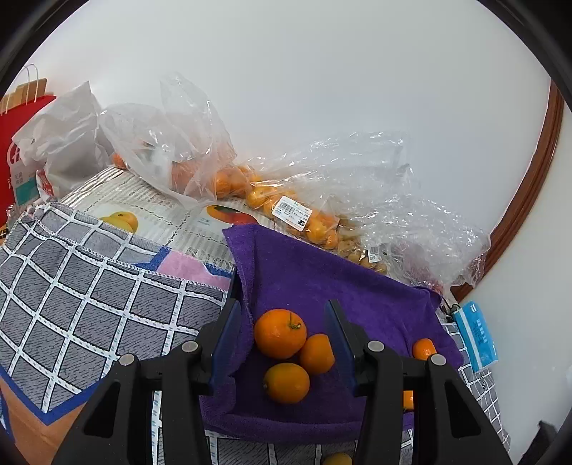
Of the two, the spot at 310,321 and the spot at 162,284, the one nearest the camera is the spot at 162,284.
Looking through the camera, the spot at 168,116 is about 171 mm away.
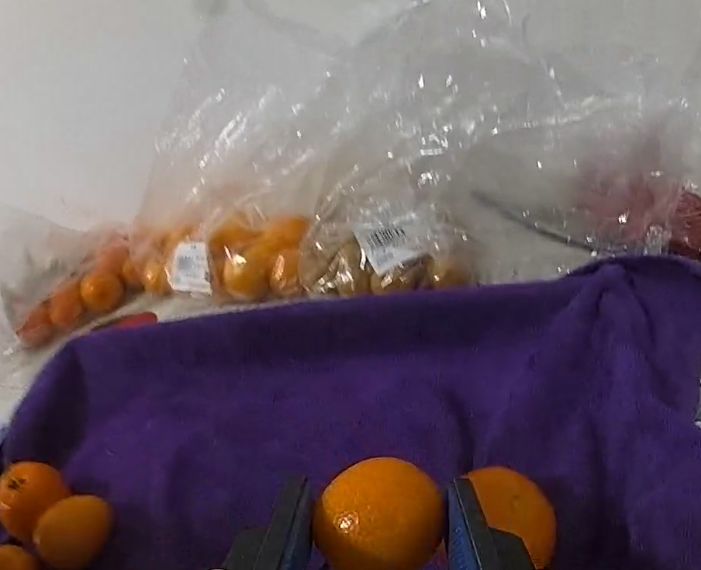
Of the two, the spot at 192,10 and the spot at 608,425, the one nearest the camera is the spot at 608,425.
Looking through the camera, the spot at 228,307 is about 335 mm away.
